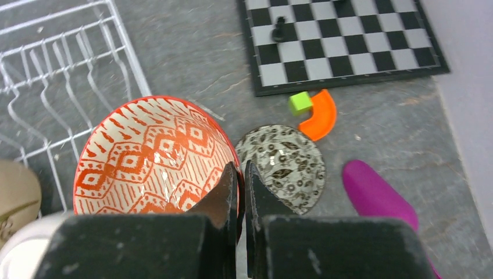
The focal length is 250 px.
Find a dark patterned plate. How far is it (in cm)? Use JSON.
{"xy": [285, 155], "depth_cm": 34.1}
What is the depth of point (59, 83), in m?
0.382
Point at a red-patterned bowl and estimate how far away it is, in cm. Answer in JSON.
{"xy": [158, 152], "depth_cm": 18.7}
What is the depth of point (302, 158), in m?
0.330
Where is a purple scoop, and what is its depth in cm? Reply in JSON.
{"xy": [377, 200], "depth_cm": 32.1}
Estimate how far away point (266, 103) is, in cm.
38.5
